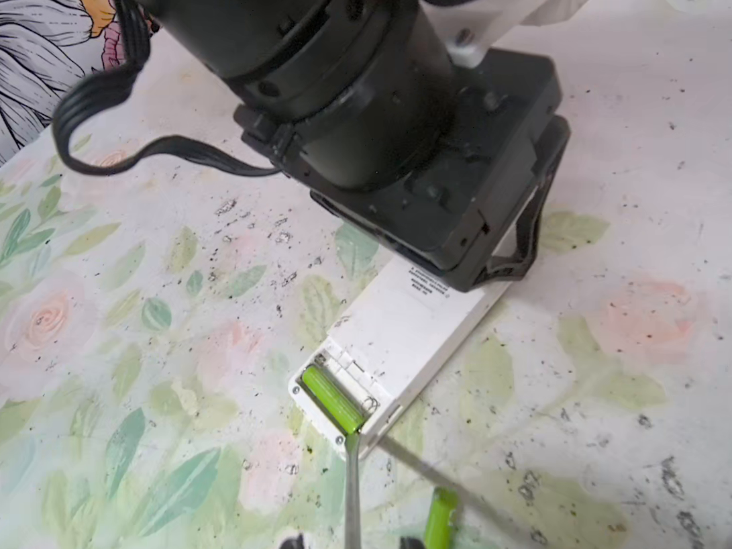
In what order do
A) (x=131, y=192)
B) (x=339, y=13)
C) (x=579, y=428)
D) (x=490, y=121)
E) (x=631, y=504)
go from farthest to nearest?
(x=131, y=192), (x=579, y=428), (x=631, y=504), (x=490, y=121), (x=339, y=13)

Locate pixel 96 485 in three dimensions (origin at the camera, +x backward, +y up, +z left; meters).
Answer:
(-0.242, -0.111, 0.152)

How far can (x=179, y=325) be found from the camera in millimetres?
294

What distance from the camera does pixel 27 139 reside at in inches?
22.29

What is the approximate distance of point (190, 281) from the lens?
0.32m

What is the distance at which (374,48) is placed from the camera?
120 millimetres

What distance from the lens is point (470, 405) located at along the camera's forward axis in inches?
8.25

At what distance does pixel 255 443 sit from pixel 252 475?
0.050 feet

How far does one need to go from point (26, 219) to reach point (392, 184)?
446mm

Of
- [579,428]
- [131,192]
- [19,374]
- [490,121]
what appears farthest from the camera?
[131,192]

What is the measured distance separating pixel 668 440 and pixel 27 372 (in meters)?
0.39

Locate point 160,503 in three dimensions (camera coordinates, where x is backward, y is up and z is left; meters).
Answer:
(-0.225, -0.112, 0.108)

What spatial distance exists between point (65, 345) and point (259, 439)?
0.609 ft

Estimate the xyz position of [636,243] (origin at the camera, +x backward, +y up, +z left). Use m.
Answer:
(-0.236, 0.014, -0.137)

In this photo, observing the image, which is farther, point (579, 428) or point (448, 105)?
point (579, 428)

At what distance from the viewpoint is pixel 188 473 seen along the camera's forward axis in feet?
0.76

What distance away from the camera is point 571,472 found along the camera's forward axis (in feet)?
0.60

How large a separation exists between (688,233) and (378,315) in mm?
158

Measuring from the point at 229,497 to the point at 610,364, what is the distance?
0.624ft

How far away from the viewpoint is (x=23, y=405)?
0.964 ft

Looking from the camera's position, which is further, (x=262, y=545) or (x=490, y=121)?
(x=262, y=545)

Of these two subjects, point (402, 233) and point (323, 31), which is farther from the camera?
point (402, 233)

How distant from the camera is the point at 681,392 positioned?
0.19 metres
